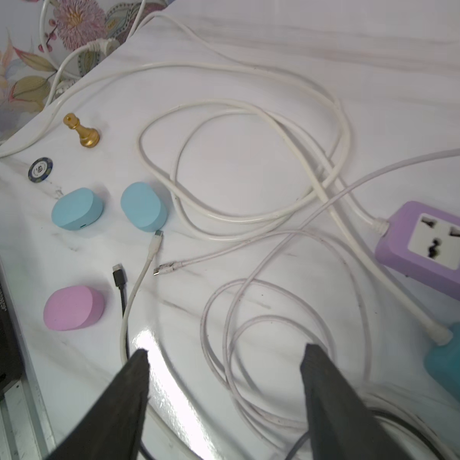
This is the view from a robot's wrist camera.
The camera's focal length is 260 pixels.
Prompt: Relative to the gripper, how far over to the left or right is the poker chip, in cm?
Response: left 26.9

Prompt: Is the poker chip beyond where the jaws end up after a 20 cm advance along their pointing direction?
Response: yes

